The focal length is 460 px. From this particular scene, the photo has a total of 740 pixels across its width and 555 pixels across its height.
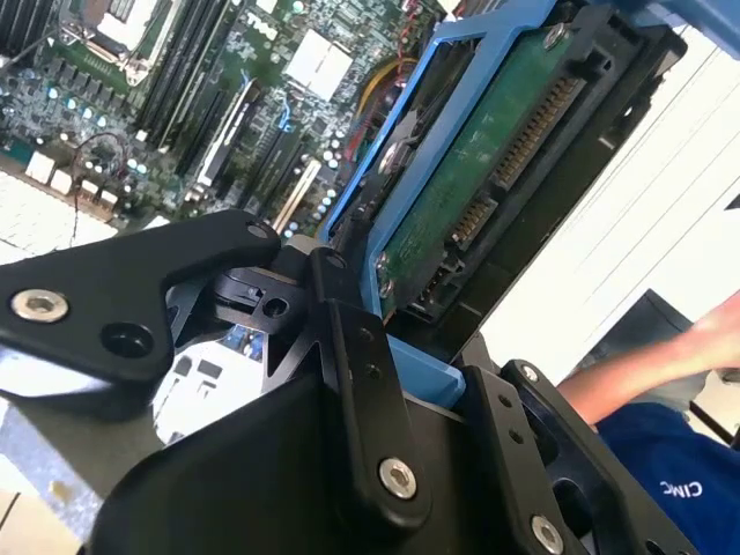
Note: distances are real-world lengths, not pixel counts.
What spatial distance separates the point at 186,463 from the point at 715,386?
1.590 meters

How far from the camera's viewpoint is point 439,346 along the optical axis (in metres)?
0.120

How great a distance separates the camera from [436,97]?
15.7 cm

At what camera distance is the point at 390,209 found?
0.148 metres

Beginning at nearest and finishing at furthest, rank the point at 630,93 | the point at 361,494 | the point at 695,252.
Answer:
the point at 361,494 → the point at 630,93 → the point at 695,252

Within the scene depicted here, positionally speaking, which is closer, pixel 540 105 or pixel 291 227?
pixel 540 105

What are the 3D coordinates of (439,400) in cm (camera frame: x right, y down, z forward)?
(1.7, 3.0, 10.9)

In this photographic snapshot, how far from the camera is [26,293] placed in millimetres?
66

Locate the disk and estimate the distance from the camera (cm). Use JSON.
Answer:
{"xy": [480, 156], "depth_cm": 11.5}

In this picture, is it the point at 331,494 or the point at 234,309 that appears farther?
the point at 234,309

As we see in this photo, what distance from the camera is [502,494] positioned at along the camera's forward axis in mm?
76

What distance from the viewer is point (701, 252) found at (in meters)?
0.632

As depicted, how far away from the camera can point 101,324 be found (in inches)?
2.66

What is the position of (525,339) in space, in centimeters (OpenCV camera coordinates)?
(19.7, 8.1, 57.3)

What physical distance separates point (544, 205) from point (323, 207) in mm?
352

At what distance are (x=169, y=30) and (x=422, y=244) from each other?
371 millimetres

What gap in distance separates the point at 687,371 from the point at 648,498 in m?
0.760

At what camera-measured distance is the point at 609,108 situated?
0.098 metres
